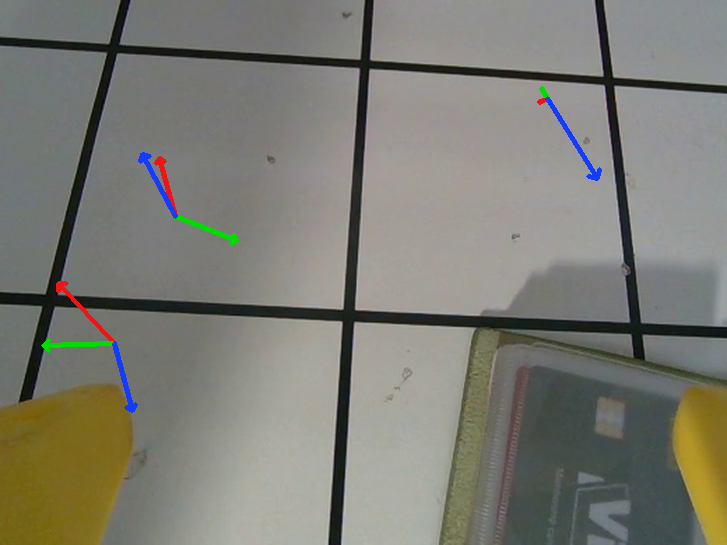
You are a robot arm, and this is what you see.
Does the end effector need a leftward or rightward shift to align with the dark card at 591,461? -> right
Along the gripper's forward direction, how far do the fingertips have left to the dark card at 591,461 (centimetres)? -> 5.2 centimetres
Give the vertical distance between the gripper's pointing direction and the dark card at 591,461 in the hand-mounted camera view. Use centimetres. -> 7.6 centimetres down
